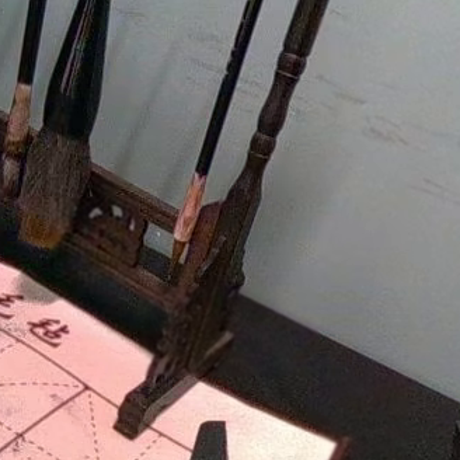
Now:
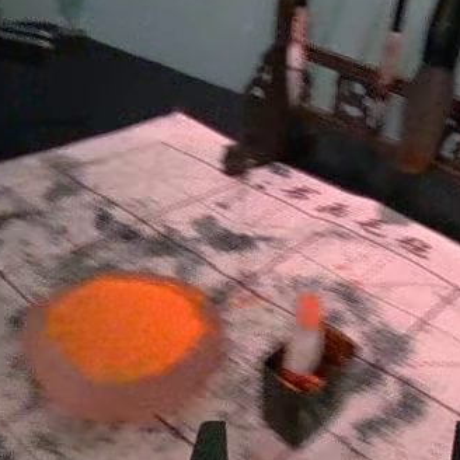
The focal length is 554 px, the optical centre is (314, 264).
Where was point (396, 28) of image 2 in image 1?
[26, 80]
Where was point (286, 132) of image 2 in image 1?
out of view
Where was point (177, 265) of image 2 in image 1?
out of view
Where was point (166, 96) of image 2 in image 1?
out of view
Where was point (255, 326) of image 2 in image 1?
out of view
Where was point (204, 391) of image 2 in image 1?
out of view
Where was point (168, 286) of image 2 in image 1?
out of view
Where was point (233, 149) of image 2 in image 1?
out of view
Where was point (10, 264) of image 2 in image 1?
out of view
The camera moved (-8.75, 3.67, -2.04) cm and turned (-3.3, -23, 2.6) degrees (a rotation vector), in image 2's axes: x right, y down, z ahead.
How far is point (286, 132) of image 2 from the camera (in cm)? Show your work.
Match in image 1: out of view, so can't triangulate
Depth by eye ≈ 47.4 cm
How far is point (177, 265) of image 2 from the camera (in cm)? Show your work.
Match in image 1: out of view, so can't triangulate
Depth by eye ≈ 34.8 cm
